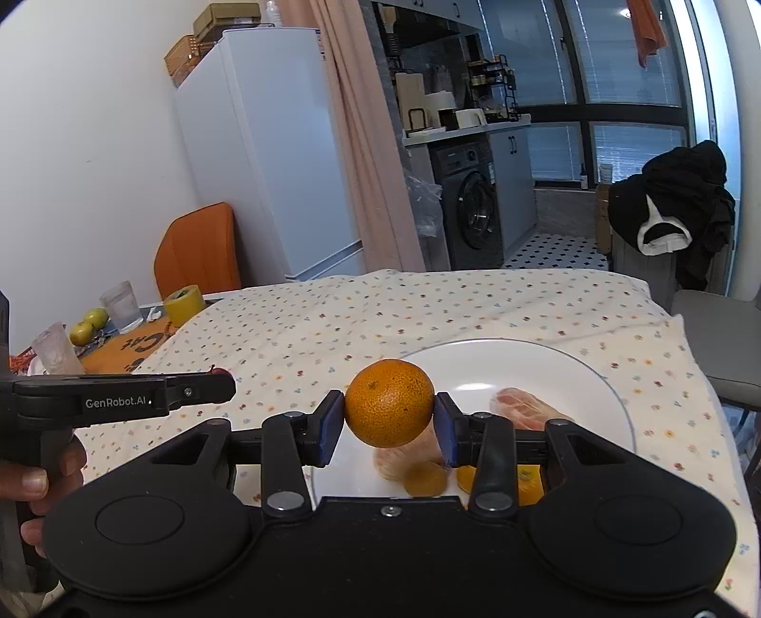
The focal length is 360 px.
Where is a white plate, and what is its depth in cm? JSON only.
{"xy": [471, 370], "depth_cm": 28.4}
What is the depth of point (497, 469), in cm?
6.8
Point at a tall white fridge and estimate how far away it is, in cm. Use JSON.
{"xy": [257, 123], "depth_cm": 91.4}
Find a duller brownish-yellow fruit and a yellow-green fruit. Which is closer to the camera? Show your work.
Duller brownish-yellow fruit: pixel (389, 398), depth ≈ 13.4 cm
Yellow-green fruit: pixel (96, 316), depth ≈ 69.9 cm
Comparison: 13.4 < 69.9
Answer: duller brownish-yellow fruit
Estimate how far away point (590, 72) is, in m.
1.778
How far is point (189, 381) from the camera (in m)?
0.180
